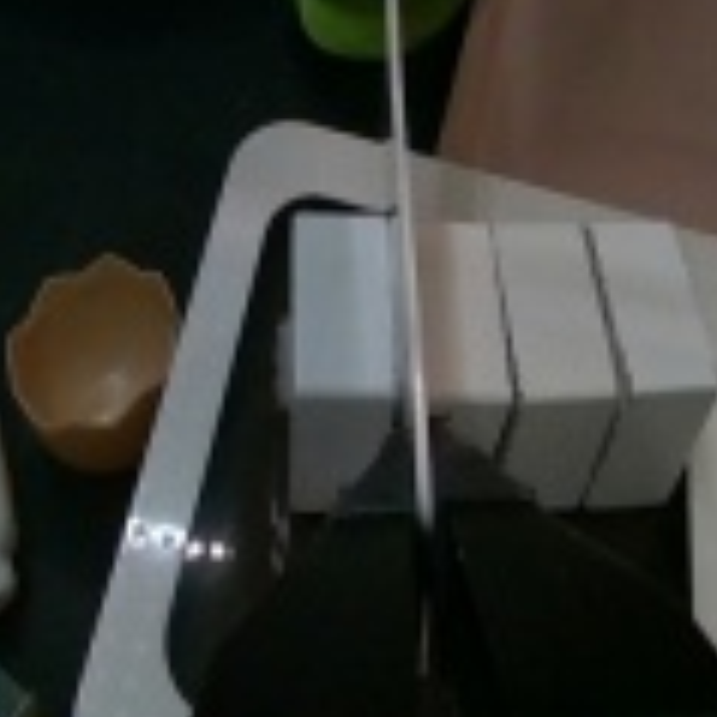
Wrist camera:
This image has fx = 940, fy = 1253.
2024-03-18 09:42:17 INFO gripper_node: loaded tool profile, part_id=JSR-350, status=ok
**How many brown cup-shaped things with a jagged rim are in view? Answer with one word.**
One

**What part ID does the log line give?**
The log line gives the part ID as JSR-350.

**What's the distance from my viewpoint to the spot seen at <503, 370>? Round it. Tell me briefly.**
Close to 20 centimetres.

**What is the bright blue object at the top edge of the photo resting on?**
The bright object at the top edge is green, not blue, and it is on a dark surface.

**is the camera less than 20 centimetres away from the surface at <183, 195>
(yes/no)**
No

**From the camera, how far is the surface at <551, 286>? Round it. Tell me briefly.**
About 21 centimetres from the camera.

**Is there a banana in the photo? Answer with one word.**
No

